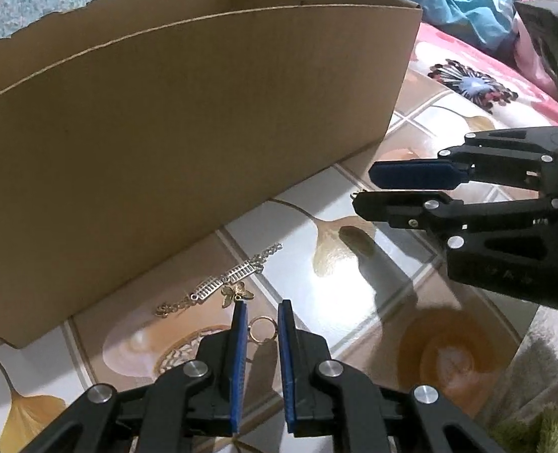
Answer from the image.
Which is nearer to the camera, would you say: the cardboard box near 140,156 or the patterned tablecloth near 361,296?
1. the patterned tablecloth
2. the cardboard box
2
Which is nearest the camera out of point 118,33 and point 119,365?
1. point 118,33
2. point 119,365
2
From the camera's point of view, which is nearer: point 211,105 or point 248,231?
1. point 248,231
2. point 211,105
2
